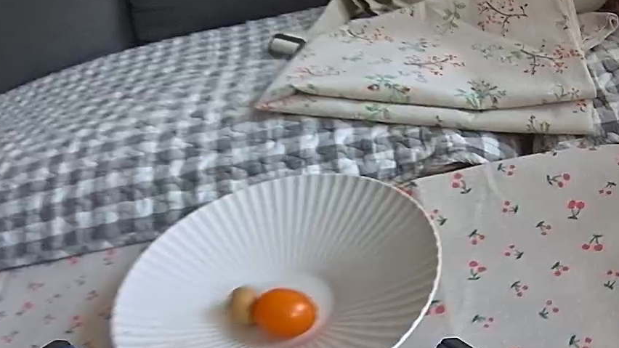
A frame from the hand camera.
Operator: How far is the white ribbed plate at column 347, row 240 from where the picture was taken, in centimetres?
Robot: It's about 37.8 centimetres away.
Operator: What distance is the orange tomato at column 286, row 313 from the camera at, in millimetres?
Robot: Depth: 332 millimetres.
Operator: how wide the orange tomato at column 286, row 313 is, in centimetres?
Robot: roughly 3.7 centimetres
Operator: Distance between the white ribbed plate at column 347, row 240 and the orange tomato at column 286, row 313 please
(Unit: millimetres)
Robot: Around 77 millimetres.
